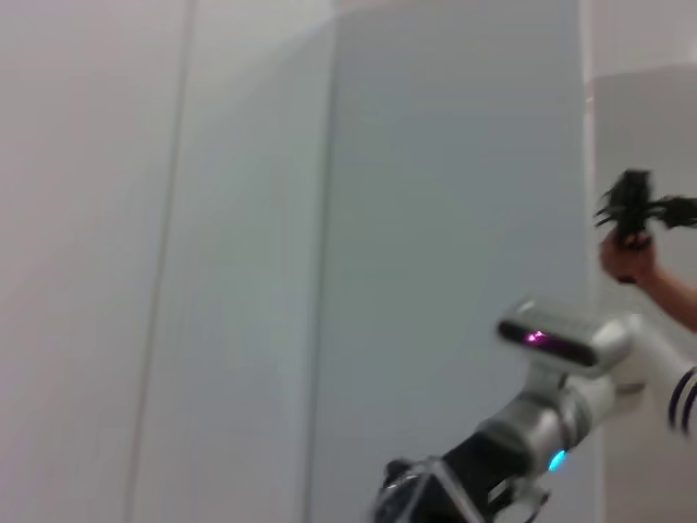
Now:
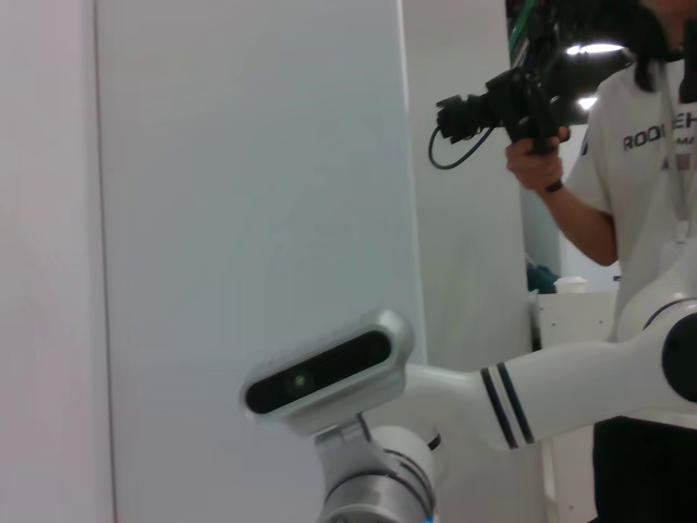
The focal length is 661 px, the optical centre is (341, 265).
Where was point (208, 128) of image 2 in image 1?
[402, 243]
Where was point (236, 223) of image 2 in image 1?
[421, 326]
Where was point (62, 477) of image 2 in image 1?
out of view
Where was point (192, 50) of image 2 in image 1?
[392, 181]
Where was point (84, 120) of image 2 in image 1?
[305, 237]
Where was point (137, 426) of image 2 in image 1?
[328, 499]
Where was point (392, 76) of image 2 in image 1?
[568, 200]
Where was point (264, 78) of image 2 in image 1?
[451, 203]
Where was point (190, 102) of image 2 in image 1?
[388, 223]
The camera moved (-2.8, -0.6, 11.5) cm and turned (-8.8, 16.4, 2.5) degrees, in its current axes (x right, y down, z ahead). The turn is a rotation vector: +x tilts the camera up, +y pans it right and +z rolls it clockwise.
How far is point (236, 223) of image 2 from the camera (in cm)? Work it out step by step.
In image 1: (421, 326)
Lens distortion: small
Corrected for the turn = (421, 326) rotated by (8.8, -16.4, -2.5) degrees = (230, 224)
Shift in x = 230 - 236 = -6 px, too small to triangulate
Depth ~ 81.8 cm
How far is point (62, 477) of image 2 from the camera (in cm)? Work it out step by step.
In image 1: out of view, so can't triangulate
Depth ~ 69.4 cm
